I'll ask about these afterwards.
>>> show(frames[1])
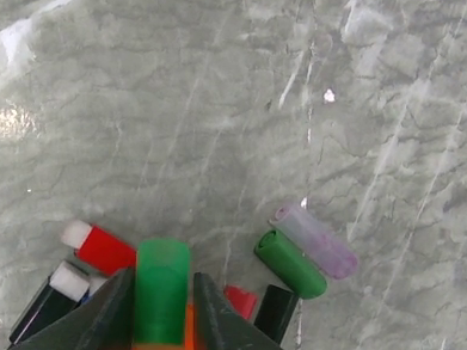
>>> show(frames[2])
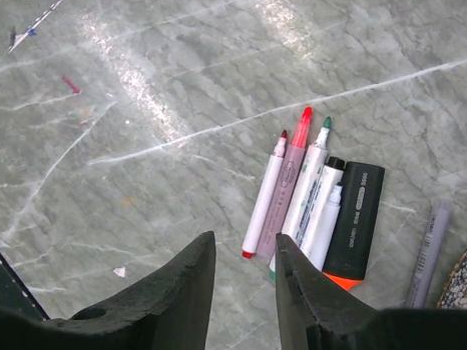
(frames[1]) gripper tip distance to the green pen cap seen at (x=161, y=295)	2.5 centimeters
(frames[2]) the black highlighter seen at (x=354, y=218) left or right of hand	Right
